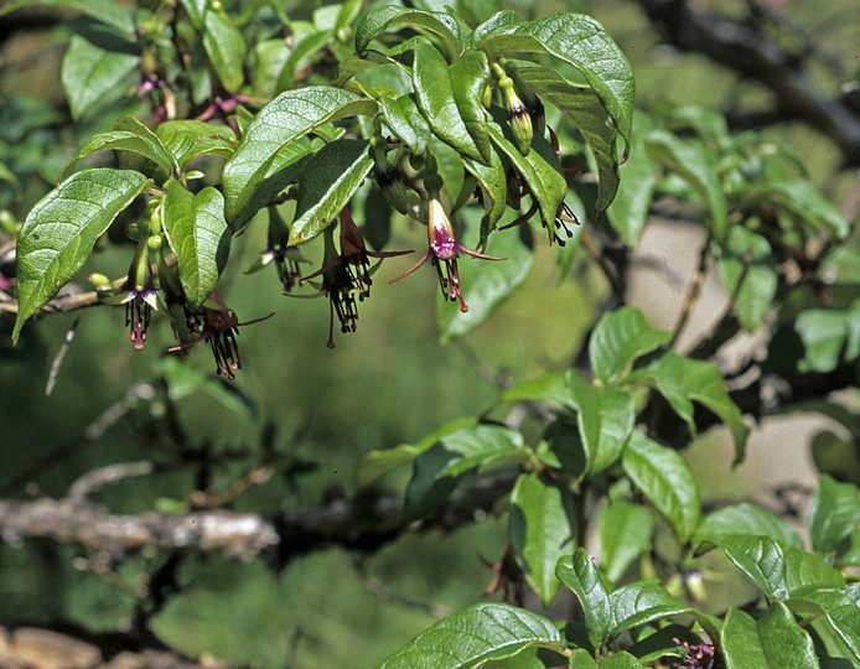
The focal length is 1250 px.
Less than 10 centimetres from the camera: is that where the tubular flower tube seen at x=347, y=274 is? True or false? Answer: false
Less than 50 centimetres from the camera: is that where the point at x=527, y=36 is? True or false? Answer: true
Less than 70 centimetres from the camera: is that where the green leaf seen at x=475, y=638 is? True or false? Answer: true
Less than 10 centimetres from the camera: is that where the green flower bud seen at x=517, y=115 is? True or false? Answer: false
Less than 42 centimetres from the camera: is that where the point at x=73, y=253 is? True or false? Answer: true
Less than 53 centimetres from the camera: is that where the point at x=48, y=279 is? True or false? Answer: true
